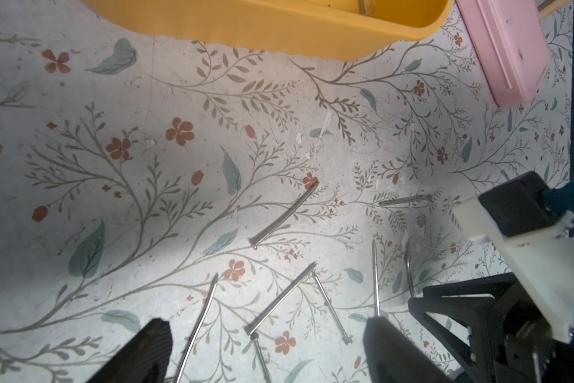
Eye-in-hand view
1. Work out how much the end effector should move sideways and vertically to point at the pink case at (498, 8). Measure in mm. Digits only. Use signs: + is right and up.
[+243, +137]
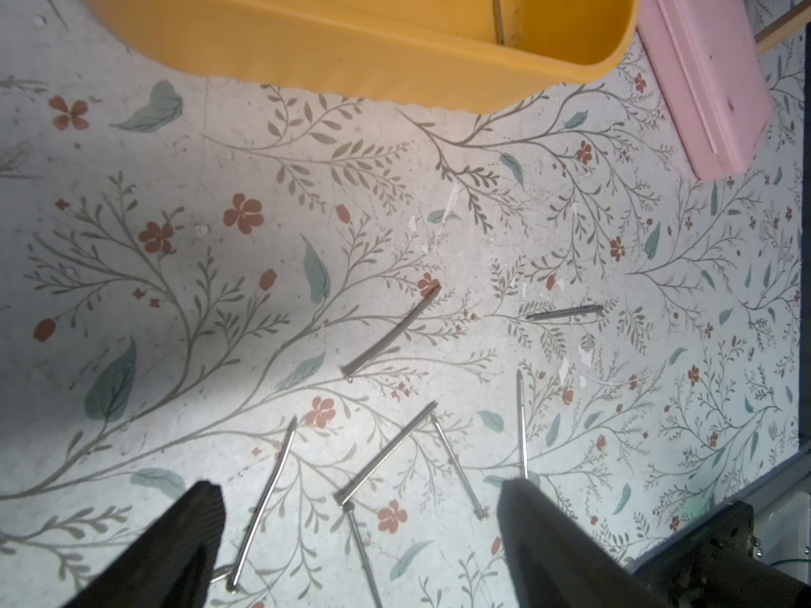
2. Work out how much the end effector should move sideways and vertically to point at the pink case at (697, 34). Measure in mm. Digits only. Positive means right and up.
[+246, +140]
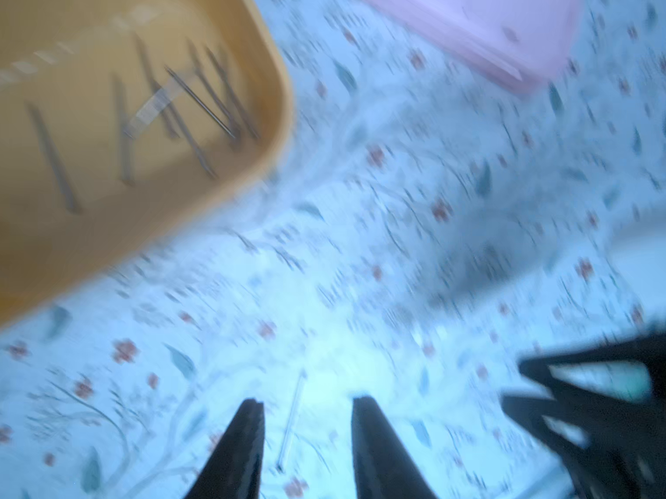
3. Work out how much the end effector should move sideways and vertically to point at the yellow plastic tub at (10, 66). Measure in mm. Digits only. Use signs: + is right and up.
[-197, +100]
